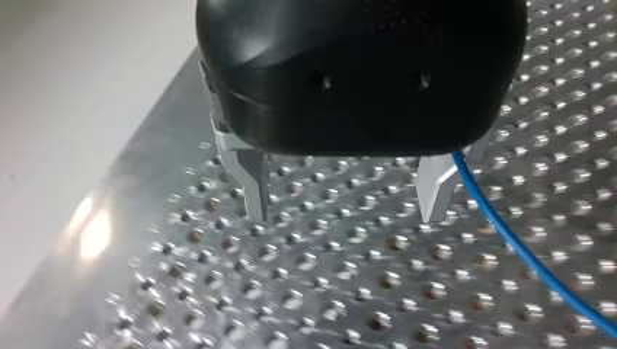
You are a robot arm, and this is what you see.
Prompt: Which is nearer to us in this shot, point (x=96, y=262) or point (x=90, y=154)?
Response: Point (x=96, y=262).

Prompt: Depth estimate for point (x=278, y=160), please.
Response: Around 0.252 m.

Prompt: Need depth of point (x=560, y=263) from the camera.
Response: Around 0.201 m.

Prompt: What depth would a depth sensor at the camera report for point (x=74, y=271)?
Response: Around 0.223 m.

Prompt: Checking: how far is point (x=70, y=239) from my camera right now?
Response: Around 0.235 m.

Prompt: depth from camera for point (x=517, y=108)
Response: Around 0.256 m.

